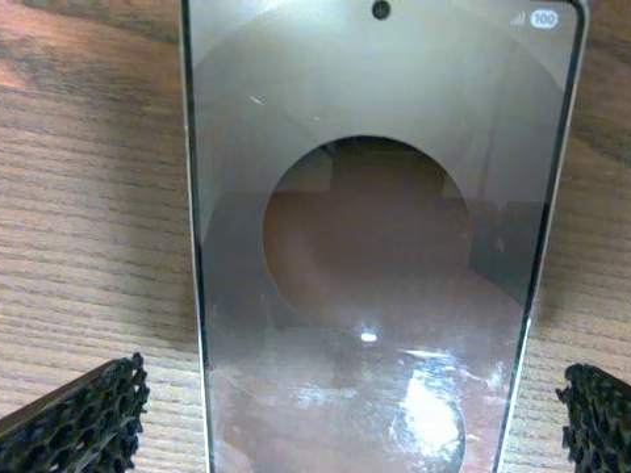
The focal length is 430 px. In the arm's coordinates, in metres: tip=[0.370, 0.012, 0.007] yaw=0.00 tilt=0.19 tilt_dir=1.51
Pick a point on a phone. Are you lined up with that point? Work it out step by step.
Phone: pixel (375, 197)
Where the gripper would land: (360, 367)
Gap right in the picture ≈ 0.003 m
Gap up in the picture ≈ 0.041 m
Picture right, in the arm's axes = (cos(yaw), sin(yaw)) = (cos(0.00), sin(0.00)) = (1.000, 0.000)
Picture up, in the arm's axes = (-sin(yaw), cos(yaw)) = (0.000, 1.000)
Move = gap right · picture right + gap up · picture up = 0.003 · (1.000, 0.000) + 0.041 · (0.000, 1.000) = (0.003, 0.041) m
New position = tip + move = (0.370, 0.012) + (0.003, 0.041) = (0.373, 0.053) m
Length of the move = √(0.003² + 0.041²) = 0.041 m
Lined up (within 0.02 m)? 0.041 ≥ 0.02, so no
